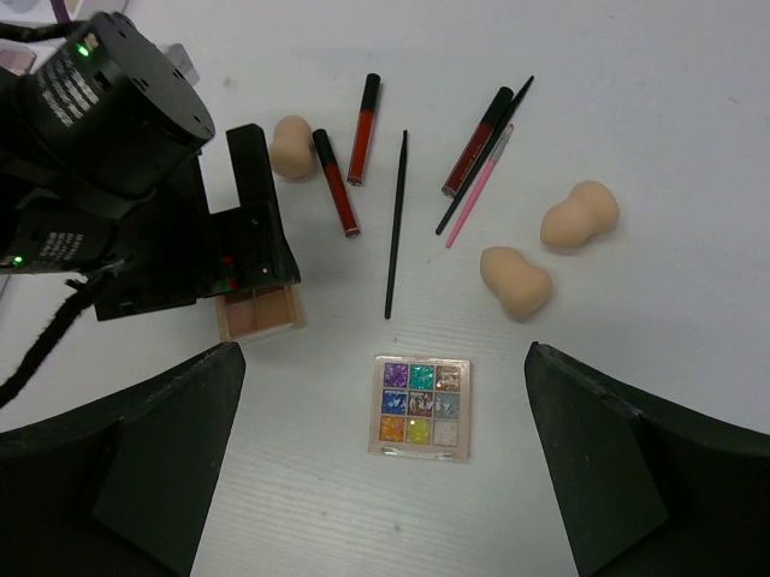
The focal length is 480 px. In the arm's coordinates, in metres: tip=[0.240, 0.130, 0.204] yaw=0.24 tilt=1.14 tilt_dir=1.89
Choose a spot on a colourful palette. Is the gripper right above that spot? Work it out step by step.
Colourful palette: at (421, 408)
Where the gripper would land: (437, 390)
Gap right in the picture ≈ -0.012 m
Gap up in the picture ≈ -0.012 m
Picture right, in the arm's axes = (cos(yaw), sin(yaw)) = (cos(0.24), sin(0.24)) = (0.971, 0.238)
Picture up, in the arm's axes = (-sin(yaw), cos(yaw)) = (-0.238, 0.971)
Move = gap right × picture right + gap up × picture up = -0.012 × (0.971, 0.238) + (-0.012) × (-0.238, 0.971) = (-0.009, -0.015) m
Target = tip + move = (0.240, 0.130) + (-0.009, -0.015) = (0.231, 0.115) m
Distance to move = √((-0.009)² + (-0.015)²) = 0.017 m
Lined up (within 0.02 m)? 0.017 < 0.02, so yes
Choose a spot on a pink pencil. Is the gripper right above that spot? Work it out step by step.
Pink pencil: at (498, 149)
Where the gripper would land: (437, 390)
Gap right in the picture ≈ 0.056 m
Gap up in the picture ≈ 0.190 m
Picture right, in the arm's axes = (cos(yaw), sin(yaw)) = (cos(0.24), sin(0.24)) = (0.971, 0.238)
Picture up, in the arm's axes = (-sin(yaw), cos(yaw)) = (-0.238, 0.971)
Move = gap right × picture right + gap up × picture up = 0.056 × (0.971, 0.238) + 0.190 × (-0.238, 0.971) = (0.009, 0.198) m
Target = tip + move = (0.240, 0.130) + (0.009, 0.198) = (0.249, 0.328) m
Distance to move = √(0.009² + 0.198²) = 0.198 m
Lined up (within 0.02 m)? 0.198 ≥ 0.02, so no
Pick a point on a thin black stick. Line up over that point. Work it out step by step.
Thin black stick: at (404, 143)
Where the gripper would land: (437, 390)
Gap right in the picture ≈ -0.020 m
Gap up in the picture ≈ 0.205 m
Picture right, in the arm's axes = (cos(yaw), sin(yaw)) = (cos(0.24), sin(0.24)) = (0.971, 0.238)
Picture up, in the arm's axes = (-sin(yaw), cos(yaw)) = (-0.238, 0.971)
Move = gap right × picture right + gap up × picture up = -0.020 × (0.971, 0.238) + 0.205 × (-0.238, 0.971) = (-0.068, 0.194) m
Target = tip + move = (0.240, 0.130) + (-0.068, 0.194) = (0.172, 0.324) m
Distance to move = √((-0.068)² + 0.194²) = 0.206 m
Lined up before the move (within 0.02 m)? 0.206 ≥ 0.02, so no
